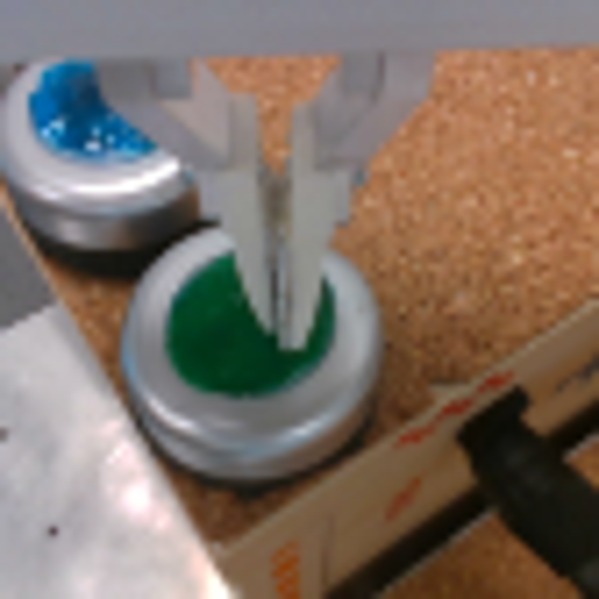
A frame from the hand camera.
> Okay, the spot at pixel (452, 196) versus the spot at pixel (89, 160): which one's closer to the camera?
The spot at pixel (89, 160) is closest.
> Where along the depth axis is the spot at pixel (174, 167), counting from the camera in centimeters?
Roughly 21.1 cm.
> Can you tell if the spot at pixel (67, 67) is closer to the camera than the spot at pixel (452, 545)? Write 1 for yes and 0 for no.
1
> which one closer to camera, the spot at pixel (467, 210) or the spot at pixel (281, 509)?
the spot at pixel (281, 509)
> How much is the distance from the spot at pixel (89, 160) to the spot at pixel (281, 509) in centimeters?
About 10.9 cm apart.
